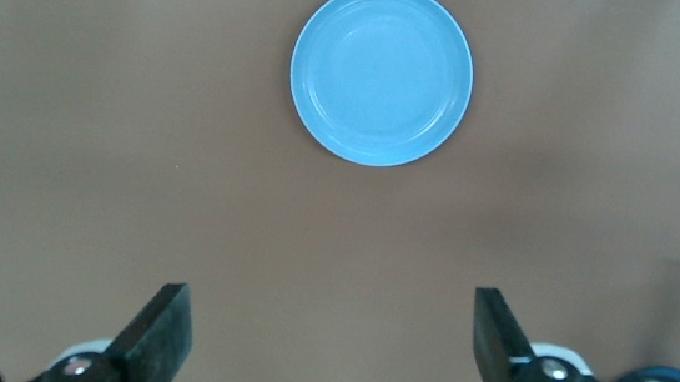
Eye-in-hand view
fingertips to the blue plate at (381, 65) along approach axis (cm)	39
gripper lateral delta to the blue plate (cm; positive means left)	-3
